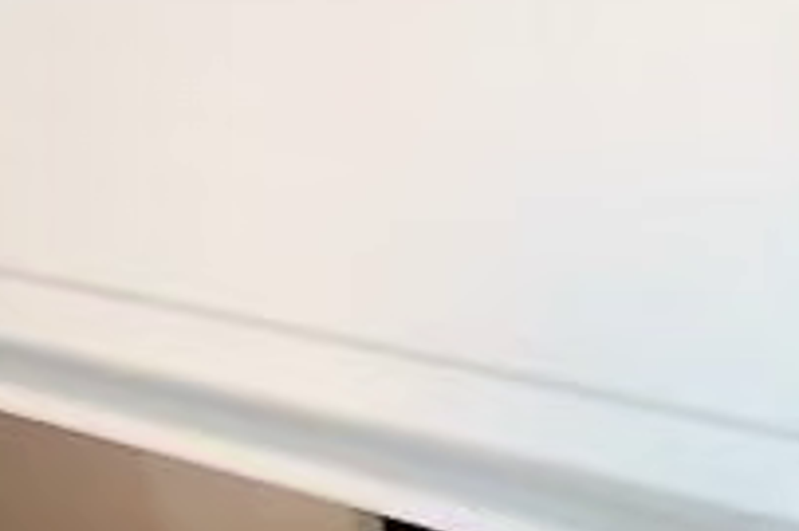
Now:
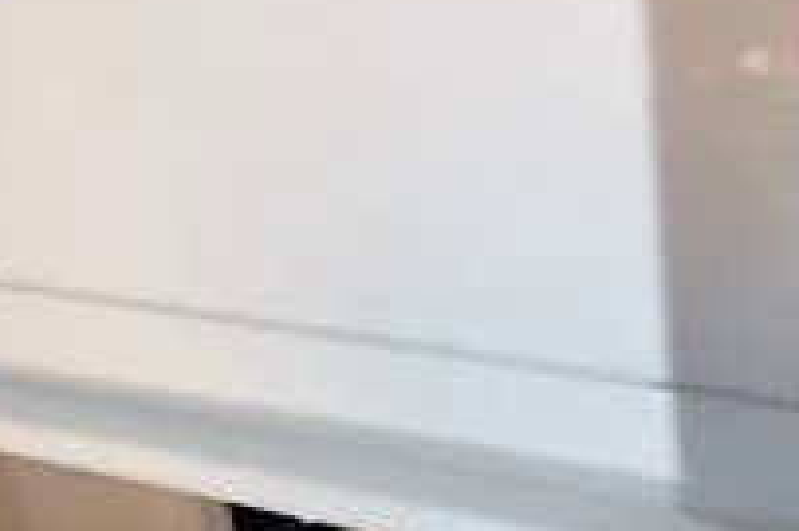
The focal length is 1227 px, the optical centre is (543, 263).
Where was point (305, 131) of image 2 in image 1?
[491, 192]
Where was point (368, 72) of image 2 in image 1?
[555, 144]
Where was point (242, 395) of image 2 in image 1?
[411, 421]
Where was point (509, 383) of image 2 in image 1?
[667, 427]
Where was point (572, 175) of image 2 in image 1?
[743, 245]
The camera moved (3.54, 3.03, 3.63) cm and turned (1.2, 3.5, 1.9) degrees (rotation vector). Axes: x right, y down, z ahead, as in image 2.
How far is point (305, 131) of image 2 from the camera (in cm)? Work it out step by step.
Match in image 1: (491, 192)
Lens distortion: small
Without the rotation = (491, 192) rotated by (-1.2, -3.5, -1.9) degrees = (414, 221)
Parallax in x = 414 - 305 = 109 px
Pixels from centre = 414 - 543 = -129 px
Depth = (focal length × move right - pixels from centre × move ahead) / parallax = (1227 × 3.54 - (-129) × 3.63) / 109 = (4343.58 - (-468.27)) / 109 = 4811.85 / 109 = 44.1 cm
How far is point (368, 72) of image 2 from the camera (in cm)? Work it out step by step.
Match in image 1: (555, 144)
Lens distortion: small
Without the rotation = (555, 144) rotated by (-1.2, -3.5, -1.9) degrees = (477, 171)
Parallax in x = 477 - 368 = 109 px
Pixels from centre = 477 - 543 = -66 px
Depth = (focal length × move right - pixels from centre × move ahead) / parallax = (1227 × 3.54 - (-66) × 3.63) / 109 = (4343.58 - (-239.58)) / 109 = 4583.16 / 109 = 42.0 cm
